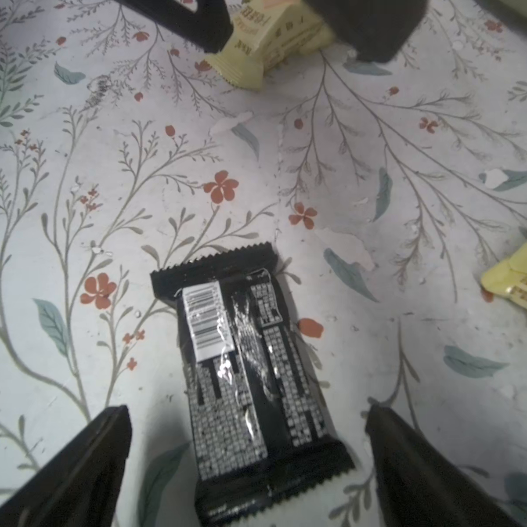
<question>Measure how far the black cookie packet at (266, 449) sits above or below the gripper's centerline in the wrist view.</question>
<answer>1.3 cm down.</answer>
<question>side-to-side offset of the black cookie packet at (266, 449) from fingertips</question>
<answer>0.6 cm to the right.</answer>
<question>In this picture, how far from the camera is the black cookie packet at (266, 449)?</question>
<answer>10.2 cm.</answer>
